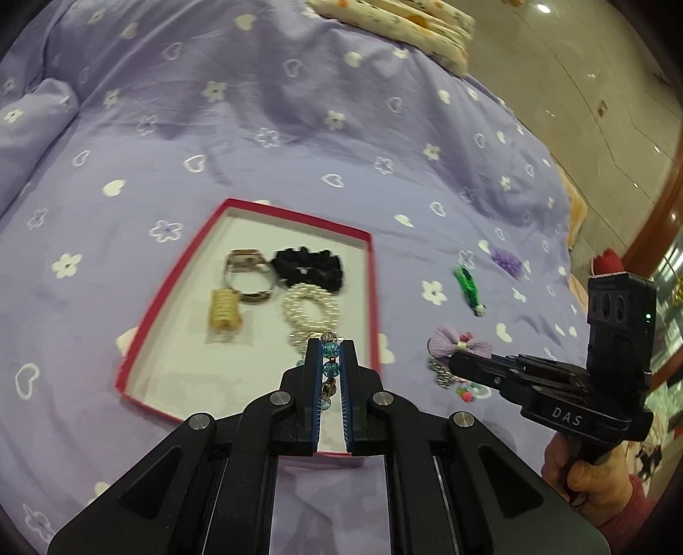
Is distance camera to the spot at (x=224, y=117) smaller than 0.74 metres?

Yes.

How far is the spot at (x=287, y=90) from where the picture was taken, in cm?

The camera is 38.5 centimetres from the spot at (x=287, y=90).

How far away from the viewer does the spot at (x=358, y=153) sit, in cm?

Somewhere near 49.0 centimetres.

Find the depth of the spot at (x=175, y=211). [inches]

12.0 inches or so.

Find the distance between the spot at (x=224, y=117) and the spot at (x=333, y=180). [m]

About 0.233 metres.

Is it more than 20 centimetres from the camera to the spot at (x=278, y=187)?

Yes.

